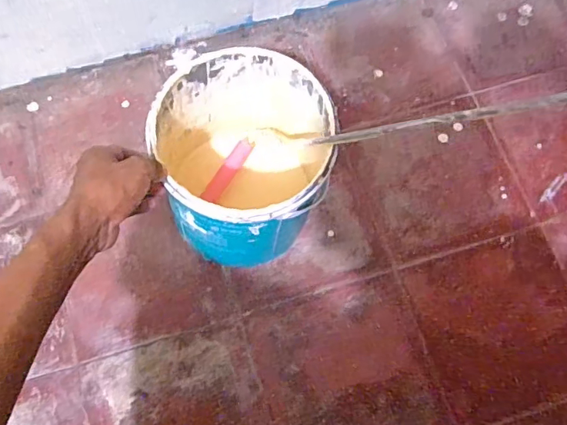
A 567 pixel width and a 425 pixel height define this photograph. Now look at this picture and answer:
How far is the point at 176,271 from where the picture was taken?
0.618 meters

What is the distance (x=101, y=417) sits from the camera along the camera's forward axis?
1.813 feet

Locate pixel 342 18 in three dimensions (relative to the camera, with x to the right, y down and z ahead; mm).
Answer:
(87, -293, 791)

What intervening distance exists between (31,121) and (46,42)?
0.110m

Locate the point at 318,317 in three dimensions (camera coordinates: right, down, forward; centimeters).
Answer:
(4.1, 13.0, 61.8)

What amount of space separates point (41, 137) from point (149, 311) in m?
0.298

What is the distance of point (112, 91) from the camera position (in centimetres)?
71.5

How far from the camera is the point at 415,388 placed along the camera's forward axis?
1.965 feet

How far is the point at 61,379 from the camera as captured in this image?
1.845 feet

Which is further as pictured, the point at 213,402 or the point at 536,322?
the point at 536,322

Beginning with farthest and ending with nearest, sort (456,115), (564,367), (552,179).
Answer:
1. (552,179)
2. (564,367)
3. (456,115)

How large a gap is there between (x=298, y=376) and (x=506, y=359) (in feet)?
0.838

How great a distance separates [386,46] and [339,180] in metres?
0.236

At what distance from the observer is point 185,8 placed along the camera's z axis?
0.697 metres

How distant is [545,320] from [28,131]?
0.727 meters

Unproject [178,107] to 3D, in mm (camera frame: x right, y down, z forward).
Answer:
(-115, -113, 543)

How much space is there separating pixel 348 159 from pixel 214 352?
1.037 ft

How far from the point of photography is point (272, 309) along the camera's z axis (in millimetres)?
615

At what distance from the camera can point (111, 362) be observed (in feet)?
1.887

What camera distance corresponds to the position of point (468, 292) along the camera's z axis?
0.654 m

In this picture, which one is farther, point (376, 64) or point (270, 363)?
point (376, 64)

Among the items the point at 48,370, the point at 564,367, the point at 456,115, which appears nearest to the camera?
the point at 456,115

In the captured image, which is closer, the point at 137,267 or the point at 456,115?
the point at 456,115
